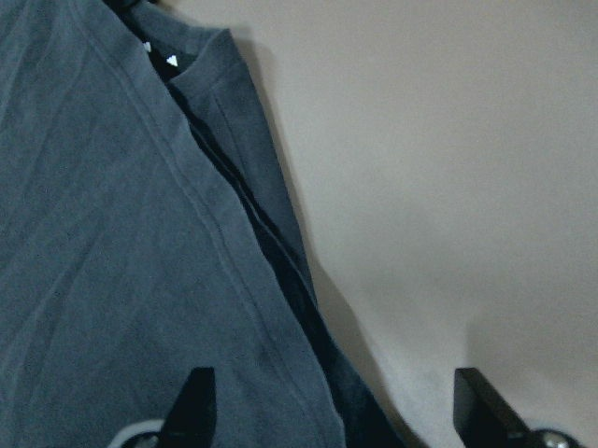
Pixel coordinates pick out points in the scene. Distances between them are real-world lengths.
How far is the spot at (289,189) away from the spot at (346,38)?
Around 74 millimeters, point to point.

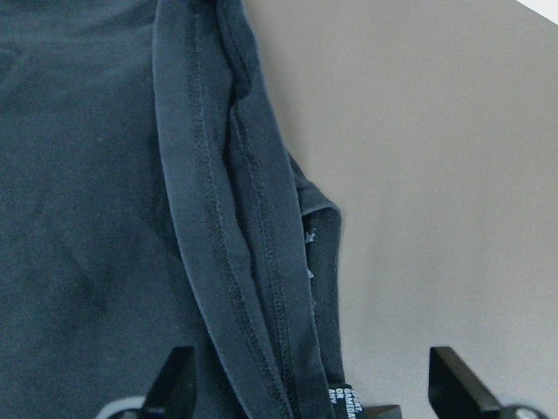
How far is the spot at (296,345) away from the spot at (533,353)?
Around 159 millimeters, point to point.

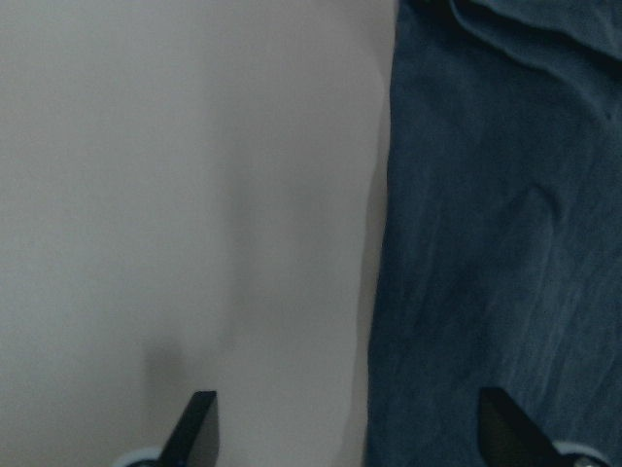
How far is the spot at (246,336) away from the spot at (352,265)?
Around 60 millimeters, point to point.

